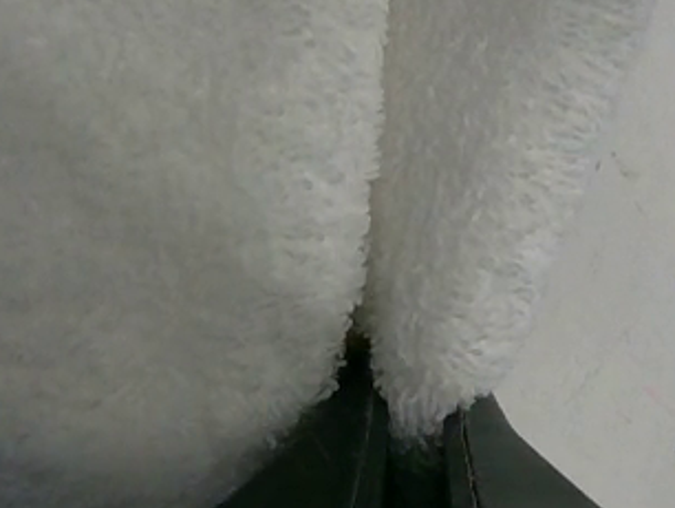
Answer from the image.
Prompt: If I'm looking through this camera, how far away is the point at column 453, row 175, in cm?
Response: About 12 centimetres from the camera.

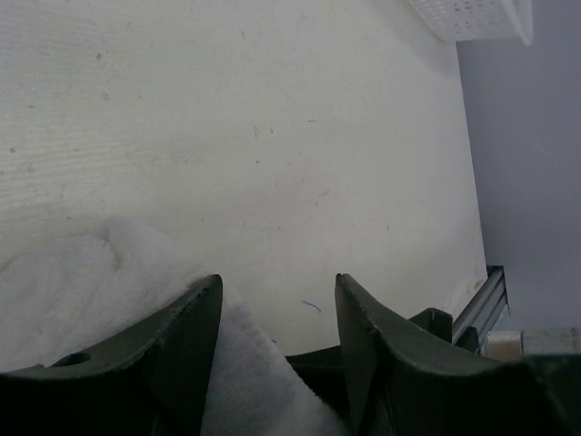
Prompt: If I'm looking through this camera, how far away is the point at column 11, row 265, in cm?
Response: About 15 centimetres from the camera.

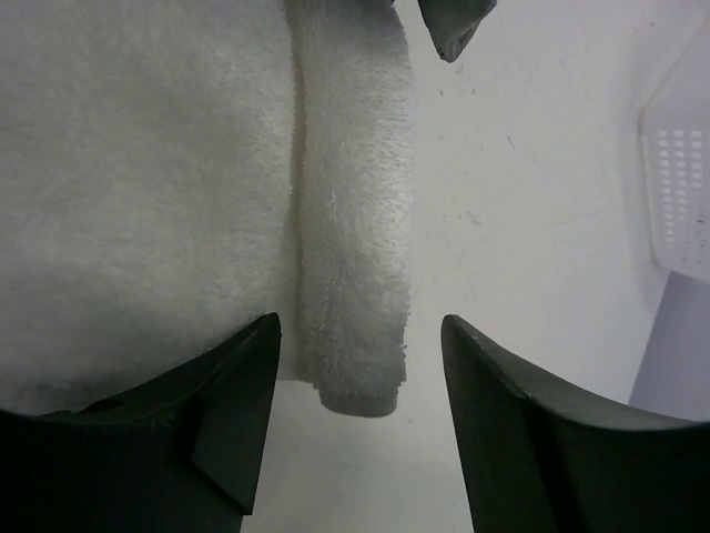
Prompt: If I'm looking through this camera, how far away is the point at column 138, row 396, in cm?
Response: About 8 centimetres from the camera.

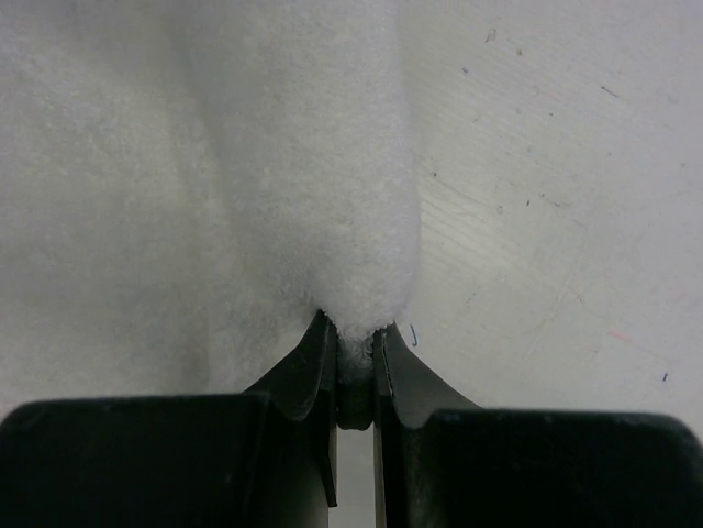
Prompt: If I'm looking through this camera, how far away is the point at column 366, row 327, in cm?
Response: About 13 centimetres from the camera.

